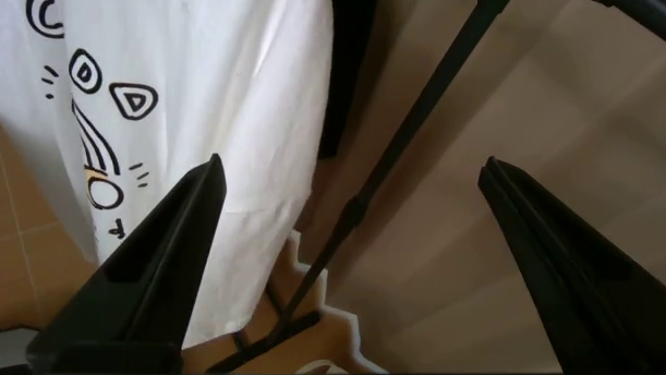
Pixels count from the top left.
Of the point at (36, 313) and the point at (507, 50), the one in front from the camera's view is the point at (507, 50).
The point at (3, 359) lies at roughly 665mm from the camera.
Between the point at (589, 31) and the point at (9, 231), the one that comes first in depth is the point at (589, 31).
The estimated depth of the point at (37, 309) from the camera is 912mm.
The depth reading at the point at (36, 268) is 957mm.
